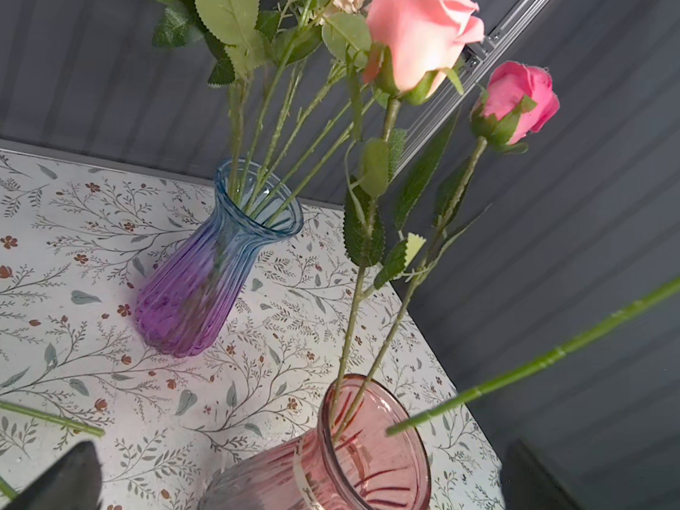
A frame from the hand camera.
Which way should the gripper move sideways to bump into the purple vase at pixel <189, 295>, right or left, from the camera's view? Left.
Which half of the frame is the better place to drop a tool that must not touch the purple vase at pixel <189, 295>, right or left? Right.
Cutting away the image from the top down, is the pink vase at pixel <286, 500> gone before the purple vase at pixel <189, 295>? No.
